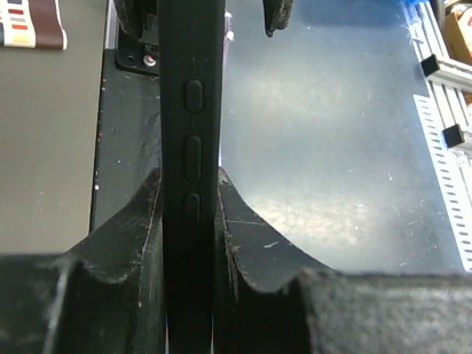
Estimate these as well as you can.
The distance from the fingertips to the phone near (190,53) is 0.07 m.
